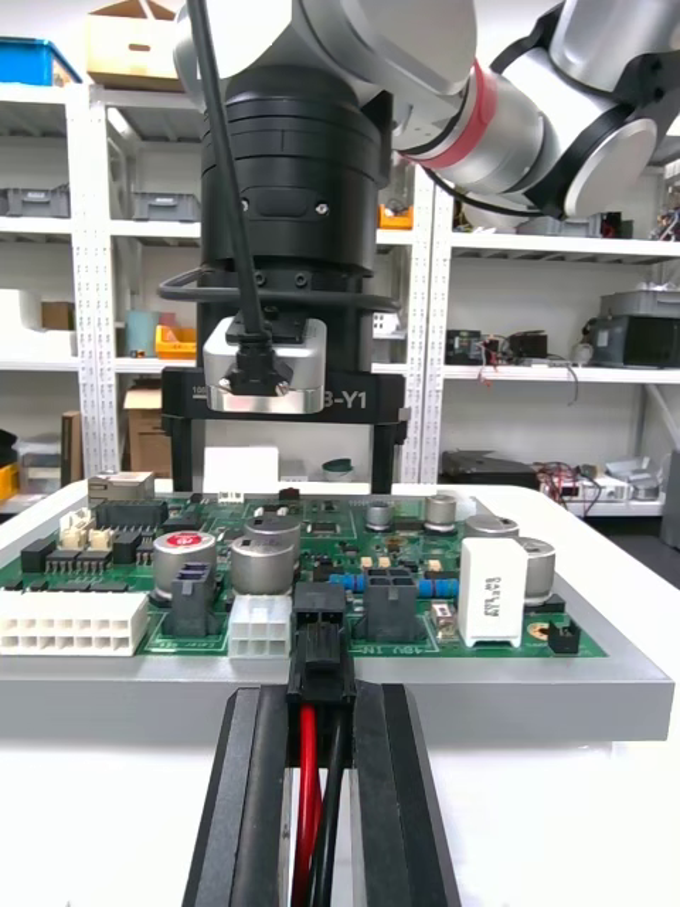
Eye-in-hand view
Along whichever side is longest, how long is the white block? Report lengths in centimeters.
2.9 cm
Ignore everything else; how wide is the white block? Report lengths in centimeters.
1.8 cm
In this picture, how far from the camera is the white block? Report lengths in centimeters.
15.3 cm
Say how far the white multi-pin connector @ column 72, row 621 is from the white block @ column 493, row 590. Report lengths in centimeters.
11.0 cm
